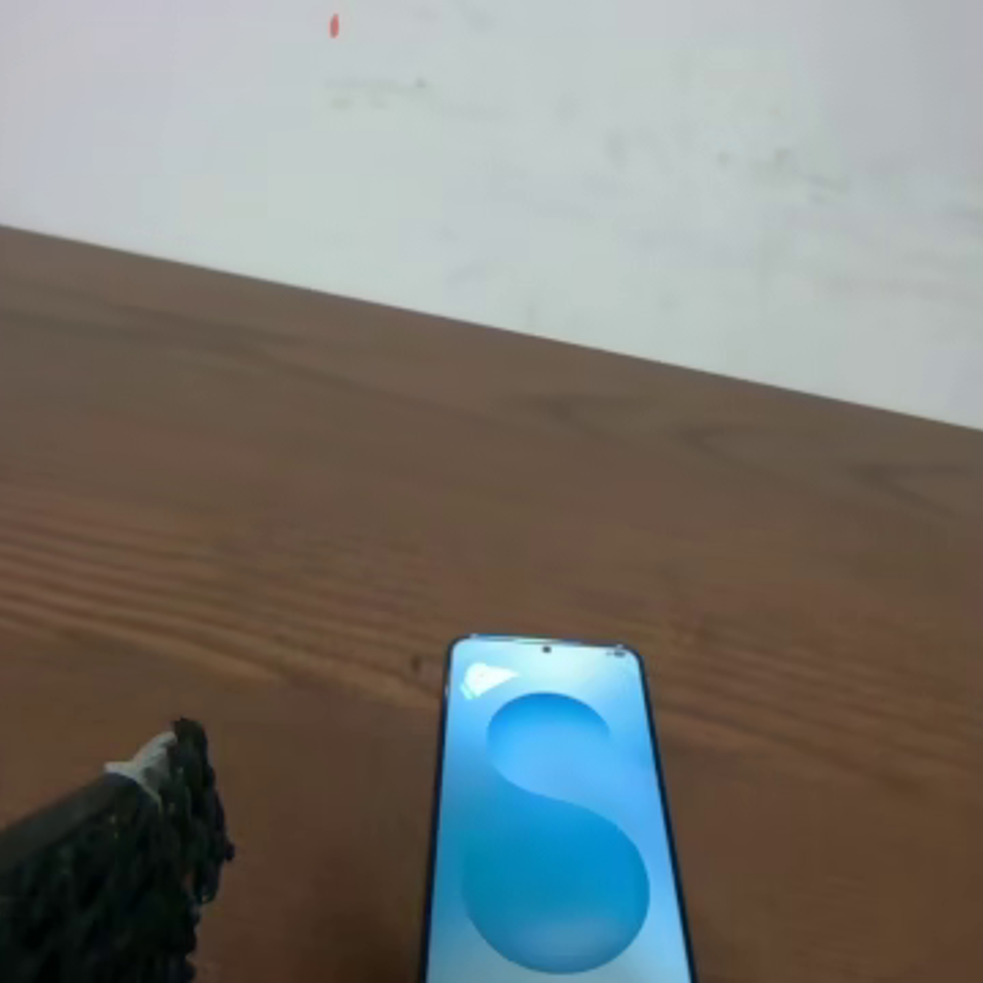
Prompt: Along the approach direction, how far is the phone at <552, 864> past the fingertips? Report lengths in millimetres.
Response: Still 119 mm.

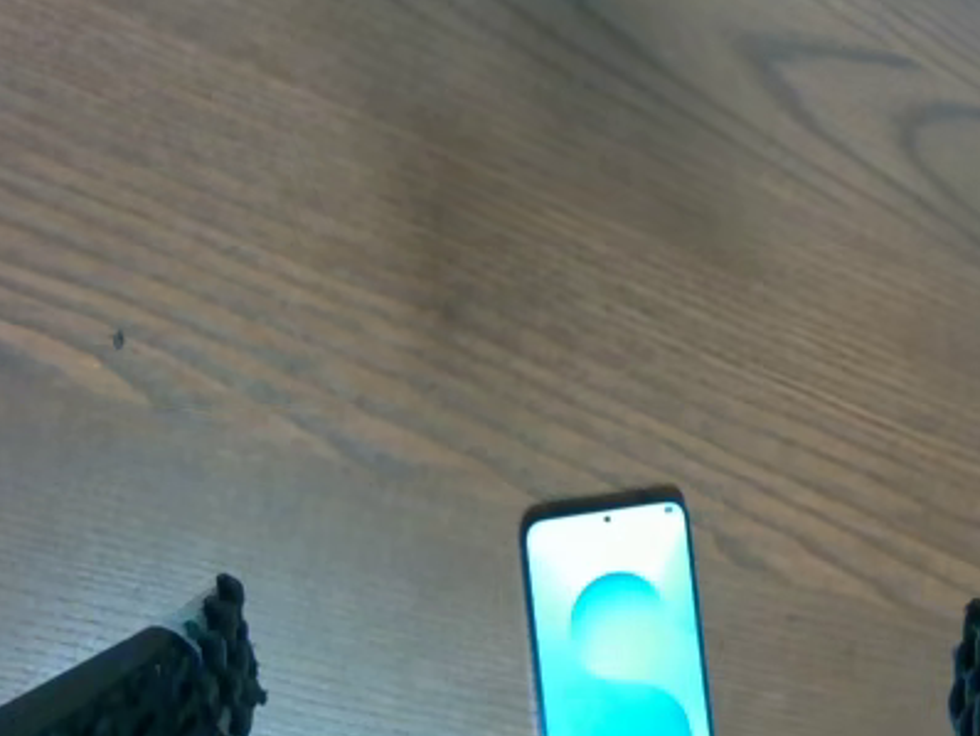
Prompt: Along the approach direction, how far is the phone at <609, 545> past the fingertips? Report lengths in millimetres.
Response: Still 204 mm.

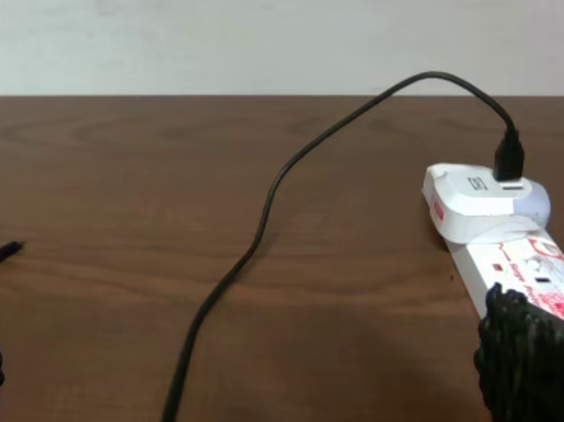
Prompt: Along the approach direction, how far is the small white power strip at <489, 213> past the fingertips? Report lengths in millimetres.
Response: Still 202 mm.

